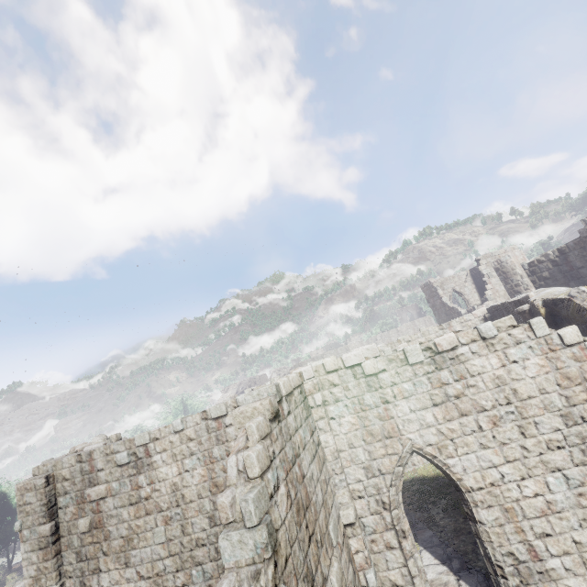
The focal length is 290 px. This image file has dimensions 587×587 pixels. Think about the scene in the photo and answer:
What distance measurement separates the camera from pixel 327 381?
28.5 feet

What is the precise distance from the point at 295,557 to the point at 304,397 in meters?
3.69

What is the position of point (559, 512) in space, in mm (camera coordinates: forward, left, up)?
(6883, -6227, -5130)

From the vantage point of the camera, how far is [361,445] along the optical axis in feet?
26.6

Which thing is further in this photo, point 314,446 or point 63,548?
point 63,548

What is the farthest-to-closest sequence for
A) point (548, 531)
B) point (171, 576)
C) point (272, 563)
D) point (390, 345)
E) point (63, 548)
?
point (390, 345) > point (63, 548) > point (171, 576) > point (548, 531) > point (272, 563)

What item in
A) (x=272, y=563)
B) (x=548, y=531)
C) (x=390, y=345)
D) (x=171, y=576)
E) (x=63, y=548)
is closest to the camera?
(x=272, y=563)

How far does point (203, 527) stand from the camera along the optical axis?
29.1 ft

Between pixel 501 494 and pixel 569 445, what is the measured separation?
1.99 metres

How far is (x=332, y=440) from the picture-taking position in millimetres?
8070

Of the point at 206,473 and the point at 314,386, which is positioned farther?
the point at 206,473

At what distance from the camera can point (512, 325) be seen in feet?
25.4

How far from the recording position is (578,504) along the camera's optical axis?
680 centimetres

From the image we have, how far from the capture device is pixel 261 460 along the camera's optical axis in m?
4.77

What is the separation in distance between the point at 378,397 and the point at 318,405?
1.68 meters

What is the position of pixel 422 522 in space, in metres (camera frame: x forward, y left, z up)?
(11.59, -5.09, -9.04)

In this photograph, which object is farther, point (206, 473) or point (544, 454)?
point (206, 473)

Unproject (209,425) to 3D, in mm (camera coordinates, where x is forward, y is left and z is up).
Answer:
(9391, 2685, -4211)

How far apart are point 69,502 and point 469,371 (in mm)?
13547

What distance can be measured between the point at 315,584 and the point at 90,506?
895 centimetres

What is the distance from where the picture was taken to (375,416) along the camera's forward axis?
8.15m

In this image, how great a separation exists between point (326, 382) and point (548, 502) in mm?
5803

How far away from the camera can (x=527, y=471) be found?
713 centimetres
